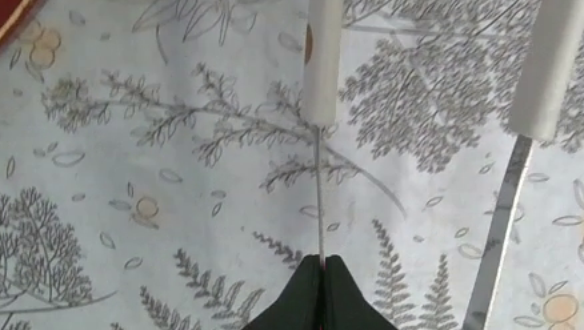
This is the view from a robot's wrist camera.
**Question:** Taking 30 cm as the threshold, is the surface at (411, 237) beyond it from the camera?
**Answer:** No.

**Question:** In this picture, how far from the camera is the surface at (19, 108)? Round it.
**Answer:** 21 cm.

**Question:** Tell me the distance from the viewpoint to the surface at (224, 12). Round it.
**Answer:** 20 cm.

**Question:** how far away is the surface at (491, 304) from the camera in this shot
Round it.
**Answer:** 21 cm.

